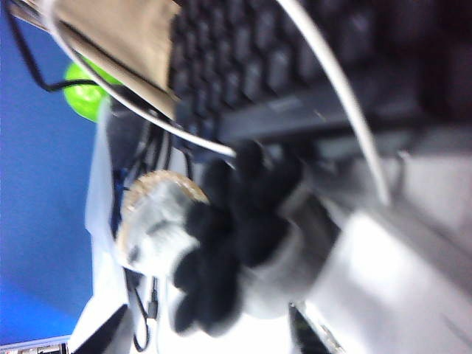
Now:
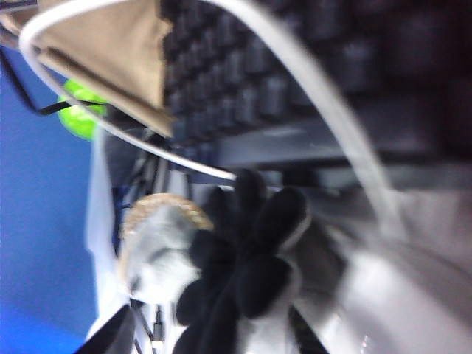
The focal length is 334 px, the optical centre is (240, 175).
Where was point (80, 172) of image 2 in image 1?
[81, 153]
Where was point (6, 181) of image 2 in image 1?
[8, 158]
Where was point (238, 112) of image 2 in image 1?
[243, 87]
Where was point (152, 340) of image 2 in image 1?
[146, 318]
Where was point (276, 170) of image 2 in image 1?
[277, 143]
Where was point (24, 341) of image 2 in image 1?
[18, 317]
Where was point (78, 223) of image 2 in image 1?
[78, 204]
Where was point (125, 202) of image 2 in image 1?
[125, 185]
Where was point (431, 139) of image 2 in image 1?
[423, 101]
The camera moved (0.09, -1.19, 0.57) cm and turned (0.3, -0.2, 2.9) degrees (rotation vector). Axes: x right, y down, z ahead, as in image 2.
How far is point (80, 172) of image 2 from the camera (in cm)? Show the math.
Match in image 1: (81, 153)
Lens distortion: small
With the camera's turn undone = (81, 153) rotated by (-0.3, 0.2, -2.9) degrees = (82, 163)
Disparity in y = 163 - 172 = -9 px, too small to triangulate
Depth by eye: about 43.3 cm
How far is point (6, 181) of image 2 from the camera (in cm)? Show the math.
Match in image 1: (8, 158)
Lens distortion: small
With the camera's turn undone = (8, 158) rotated by (-0.3, 0.2, -2.9) degrees = (9, 171)
Disparity in y = 171 - 181 = -10 px
Pixels from centre = 171 - 175 = -4 px
Depth = (focal length * move down - pixels from centre * move ahead) / disparity = (334 * (-1.19) - (-4) * 0.57) / (-10) = (-397.46 - (-2.28)) / (-10) = -395.18 / (-10) = 39.5 cm
